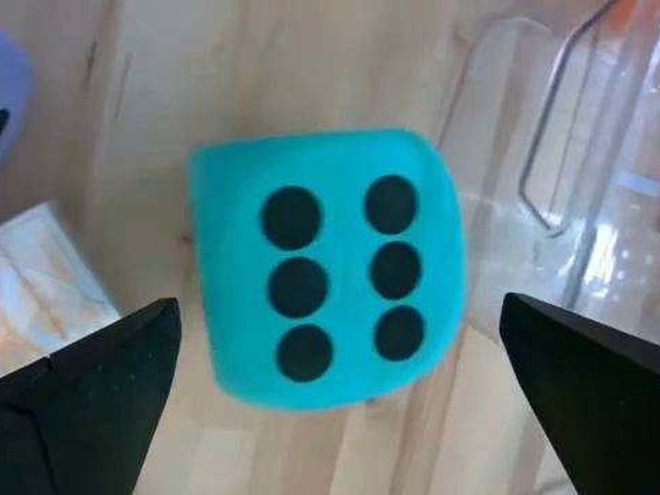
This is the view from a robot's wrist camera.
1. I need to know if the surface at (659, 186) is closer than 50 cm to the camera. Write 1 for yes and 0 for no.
1
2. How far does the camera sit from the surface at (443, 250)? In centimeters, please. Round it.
I'd estimate 14 cm.
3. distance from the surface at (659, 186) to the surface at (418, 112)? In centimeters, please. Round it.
Looks like 16 cm.
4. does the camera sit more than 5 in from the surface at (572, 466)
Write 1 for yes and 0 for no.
0
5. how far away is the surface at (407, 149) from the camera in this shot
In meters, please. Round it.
Close to 0.13 m.
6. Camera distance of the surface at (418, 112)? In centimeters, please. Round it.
Its depth is about 21 cm.
